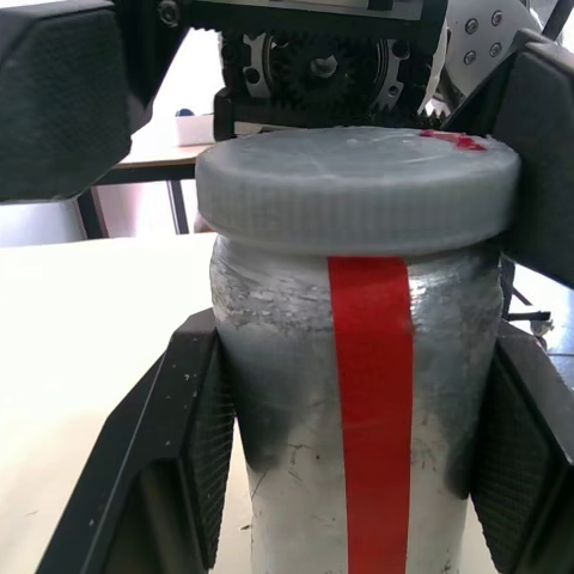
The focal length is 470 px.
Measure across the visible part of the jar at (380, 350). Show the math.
Real size: about 4.1 cm
Opposite edges: (224, 350), (492, 350)
Size in pixels = 492 - 224 = 268 px
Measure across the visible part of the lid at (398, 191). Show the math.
Real size: about 4.3 cm
Opposite edges: (197, 191), (514, 191)
Size in pixels = 514 - 197 = 317 px
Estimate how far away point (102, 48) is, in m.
0.072
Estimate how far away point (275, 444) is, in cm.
7.3
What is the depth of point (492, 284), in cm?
6.7
